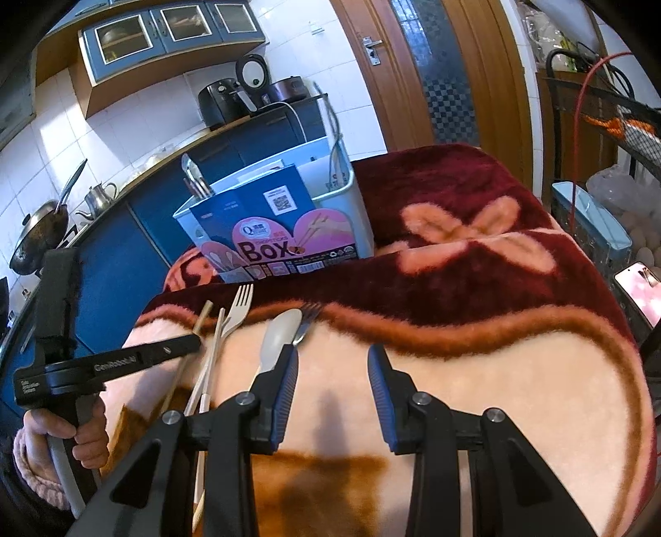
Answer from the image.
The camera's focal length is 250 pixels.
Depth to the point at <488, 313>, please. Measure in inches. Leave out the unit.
5.7
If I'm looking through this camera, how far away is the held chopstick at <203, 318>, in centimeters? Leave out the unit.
24.9
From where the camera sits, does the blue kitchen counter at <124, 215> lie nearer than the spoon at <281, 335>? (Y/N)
N
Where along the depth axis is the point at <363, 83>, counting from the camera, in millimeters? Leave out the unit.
1057
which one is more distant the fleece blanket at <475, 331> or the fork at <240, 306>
fork
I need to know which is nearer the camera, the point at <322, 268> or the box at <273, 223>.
box at <273, 223>
